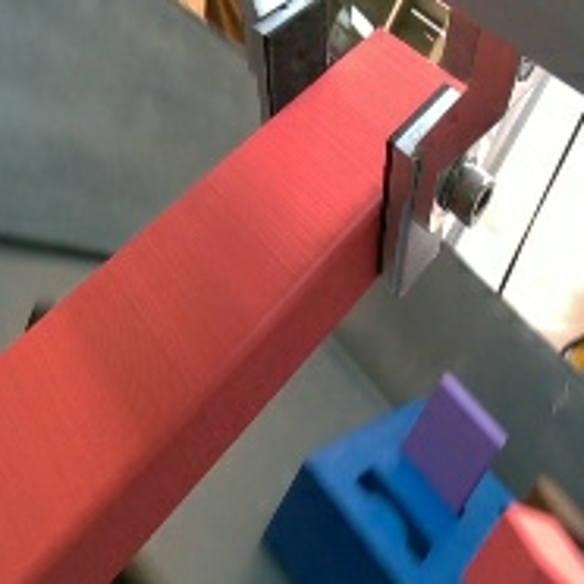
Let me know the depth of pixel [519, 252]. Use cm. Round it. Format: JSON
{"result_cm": 58}

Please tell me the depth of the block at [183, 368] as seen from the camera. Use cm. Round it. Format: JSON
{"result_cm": 10}

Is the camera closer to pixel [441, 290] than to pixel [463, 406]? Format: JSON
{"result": false}

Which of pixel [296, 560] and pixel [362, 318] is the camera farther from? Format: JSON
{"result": "pixel [362, 318]"}

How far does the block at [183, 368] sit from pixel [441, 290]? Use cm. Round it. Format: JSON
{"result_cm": 48}

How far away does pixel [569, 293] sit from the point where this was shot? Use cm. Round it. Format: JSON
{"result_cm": 58}

